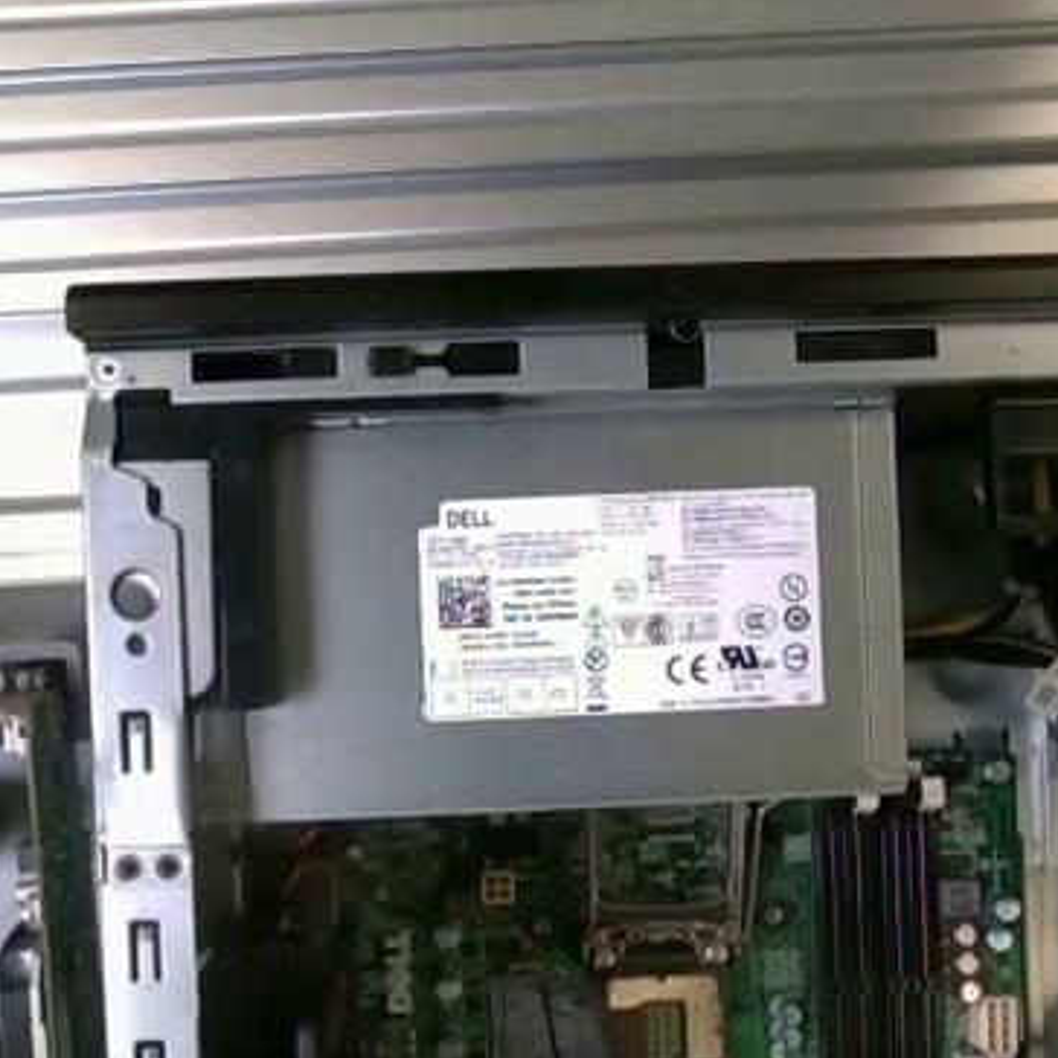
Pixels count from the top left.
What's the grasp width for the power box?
7.7 centimeters
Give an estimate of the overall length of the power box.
12.1 centimeters
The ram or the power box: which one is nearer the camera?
the power box
